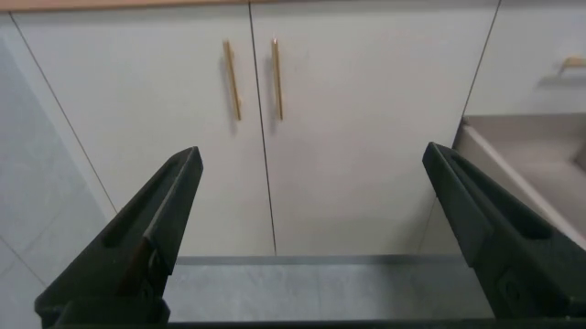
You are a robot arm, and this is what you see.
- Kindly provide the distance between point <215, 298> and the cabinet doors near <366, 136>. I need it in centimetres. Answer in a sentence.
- A straight line from point <215, 298> to the cabinet doors near <366, 136> would be 63.6 cm long.
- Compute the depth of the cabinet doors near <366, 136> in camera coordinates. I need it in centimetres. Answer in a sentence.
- From the viewpoint of this photo, the cabinet doors near <366, 136> is 63.1 cm away.
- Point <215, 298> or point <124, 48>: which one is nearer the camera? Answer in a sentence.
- Out of point <215, 298> and point <124, 48>, closest to the camera is point <124, 48>.
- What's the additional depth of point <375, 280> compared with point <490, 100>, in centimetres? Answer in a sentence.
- In this image, point <375, 280> is behind point <490, 100> by roughly 31.8 cm.
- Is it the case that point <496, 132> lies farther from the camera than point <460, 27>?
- Yes
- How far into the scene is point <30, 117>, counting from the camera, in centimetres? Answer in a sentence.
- From where the picture was taken, point <30, 117> is about 56.5 cm away.
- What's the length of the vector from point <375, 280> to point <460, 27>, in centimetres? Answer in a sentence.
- From point <375, 280> to point <460, 27> it is 69.8 cm.
